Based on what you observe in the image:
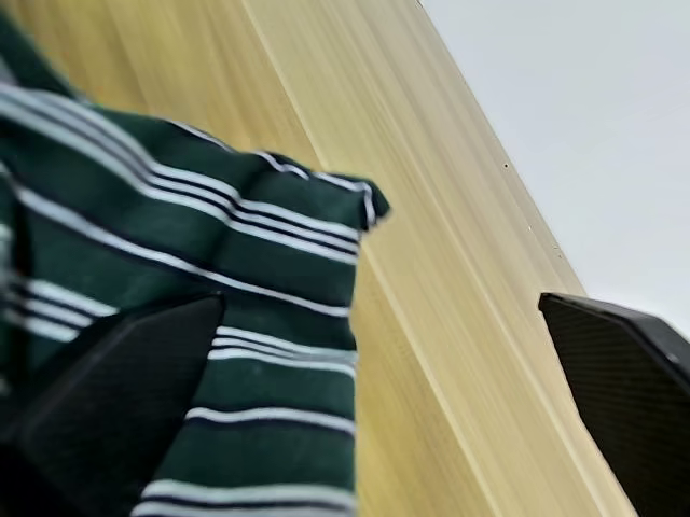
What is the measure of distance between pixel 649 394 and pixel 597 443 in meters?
0.022

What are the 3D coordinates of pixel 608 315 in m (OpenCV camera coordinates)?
(0.055, 0.008, 0.070)

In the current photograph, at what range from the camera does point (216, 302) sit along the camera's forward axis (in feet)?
0.299

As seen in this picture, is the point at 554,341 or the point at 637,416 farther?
the point at 554,341

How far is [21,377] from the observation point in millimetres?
98

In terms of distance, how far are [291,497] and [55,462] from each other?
93mm

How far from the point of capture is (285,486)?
0.397ft

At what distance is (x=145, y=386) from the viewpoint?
66 millimetres

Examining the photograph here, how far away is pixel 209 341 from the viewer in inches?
3.38

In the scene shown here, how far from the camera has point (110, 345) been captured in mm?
61

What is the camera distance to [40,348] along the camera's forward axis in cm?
10.1

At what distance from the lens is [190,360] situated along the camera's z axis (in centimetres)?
8.0

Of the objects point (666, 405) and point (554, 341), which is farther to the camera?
point (554, 341)

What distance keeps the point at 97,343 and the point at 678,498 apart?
10.6cm

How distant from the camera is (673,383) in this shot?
54mm

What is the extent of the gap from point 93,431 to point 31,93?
0.445ft

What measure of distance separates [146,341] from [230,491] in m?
0.080

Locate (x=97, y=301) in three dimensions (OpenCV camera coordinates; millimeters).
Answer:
(-84, 9, 109)

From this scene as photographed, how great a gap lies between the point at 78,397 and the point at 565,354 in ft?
0.350

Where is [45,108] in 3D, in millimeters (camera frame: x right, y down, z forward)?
(-110, -61, 117)

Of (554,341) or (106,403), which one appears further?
(554,341)
